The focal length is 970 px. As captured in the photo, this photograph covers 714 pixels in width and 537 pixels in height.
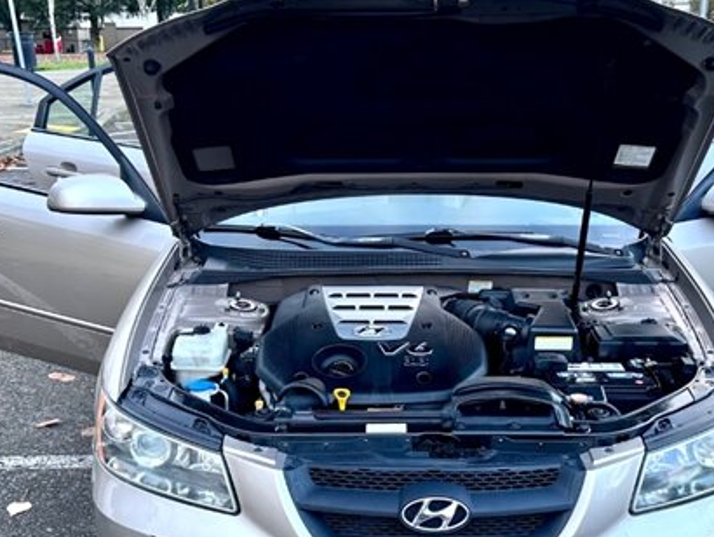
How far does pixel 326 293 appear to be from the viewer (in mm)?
3110

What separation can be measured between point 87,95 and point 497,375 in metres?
5.81

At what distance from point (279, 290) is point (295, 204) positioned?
40 centimetres

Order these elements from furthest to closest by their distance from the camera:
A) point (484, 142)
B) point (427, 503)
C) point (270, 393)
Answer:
point (484, 142)
point (270, 393)
point (427, 503)

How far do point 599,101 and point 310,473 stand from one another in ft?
5.22

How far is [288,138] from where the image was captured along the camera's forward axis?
3290 millimetres

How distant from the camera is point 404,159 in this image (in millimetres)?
3390

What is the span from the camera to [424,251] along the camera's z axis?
3.29 metres

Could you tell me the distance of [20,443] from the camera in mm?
4279

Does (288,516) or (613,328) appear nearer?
(288,516)

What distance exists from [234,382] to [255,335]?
249 millimetres

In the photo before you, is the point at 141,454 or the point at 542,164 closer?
the point at 141,454

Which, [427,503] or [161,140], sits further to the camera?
[161,140]

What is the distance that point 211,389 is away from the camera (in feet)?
8.98

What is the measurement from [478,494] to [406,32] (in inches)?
55.1

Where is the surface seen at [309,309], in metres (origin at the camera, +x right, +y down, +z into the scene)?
(-0.14, 0.13, 2.97)

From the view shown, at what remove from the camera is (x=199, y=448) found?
233 cm

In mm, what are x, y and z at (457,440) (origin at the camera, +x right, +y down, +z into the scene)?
(244, 418, 2341)

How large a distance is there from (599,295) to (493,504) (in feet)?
4.18

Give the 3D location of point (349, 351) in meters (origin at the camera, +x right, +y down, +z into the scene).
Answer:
(-0.02, 0.24, 2.86)

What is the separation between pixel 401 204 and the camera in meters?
3.57

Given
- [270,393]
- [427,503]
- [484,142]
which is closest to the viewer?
[427,503]

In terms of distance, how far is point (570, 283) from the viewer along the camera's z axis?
3.24m
